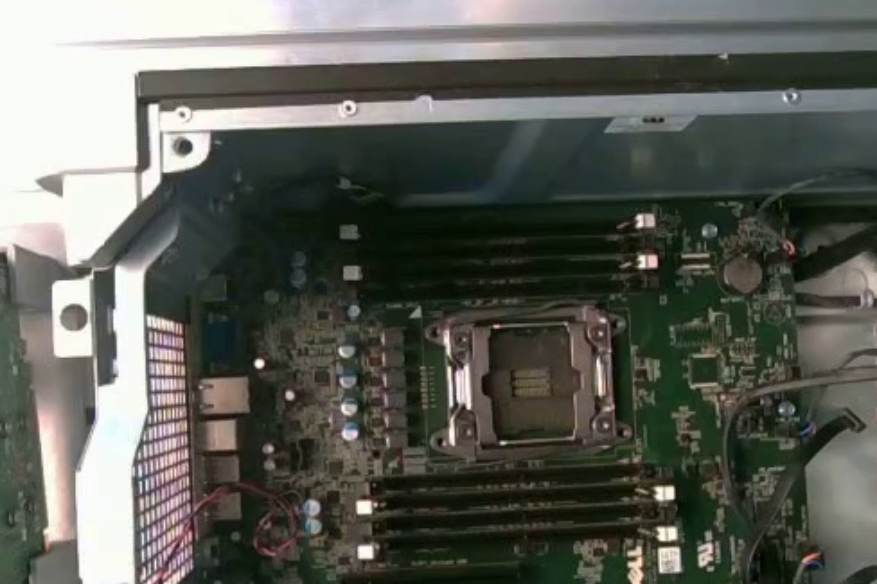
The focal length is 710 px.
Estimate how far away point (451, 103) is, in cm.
21.9
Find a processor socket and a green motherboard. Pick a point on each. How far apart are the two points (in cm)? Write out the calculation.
Processor socket: at (529, 371), depth ≈ 36.2 cm
Green motherboard: at (520, 486), depth ≈ 36.0 cm
Gap in the image plane ≈ 5.9 cm
Depth gap = 36.2 - 36.0 = 0.2 cm
Distance = sqrt(gap in the image plane^2 + depth gap^2) = sqrt(5.9^2 + 0.2^2) = 5.9 cm
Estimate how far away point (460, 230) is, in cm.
36.5
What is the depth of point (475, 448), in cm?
36.0
